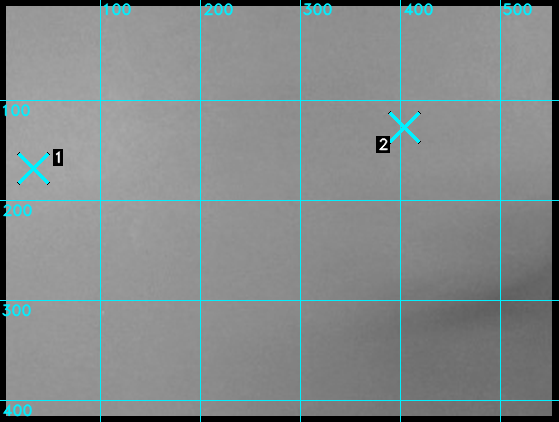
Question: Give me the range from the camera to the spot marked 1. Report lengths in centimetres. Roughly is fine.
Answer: 61 centimeters.

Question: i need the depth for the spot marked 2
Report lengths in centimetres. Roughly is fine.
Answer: 62 centimeters.

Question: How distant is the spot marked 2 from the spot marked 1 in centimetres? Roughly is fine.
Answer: 34 centimeters.

